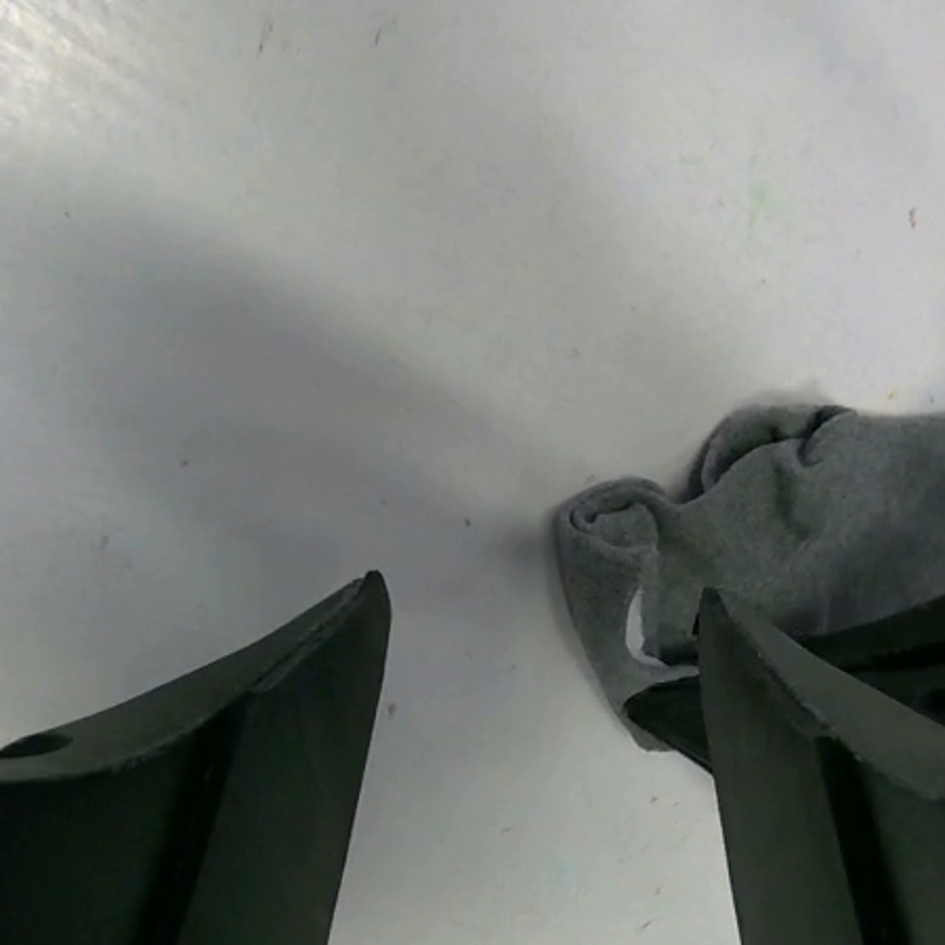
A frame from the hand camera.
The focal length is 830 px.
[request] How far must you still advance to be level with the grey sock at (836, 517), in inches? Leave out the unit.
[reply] 3.2
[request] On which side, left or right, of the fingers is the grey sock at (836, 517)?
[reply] right
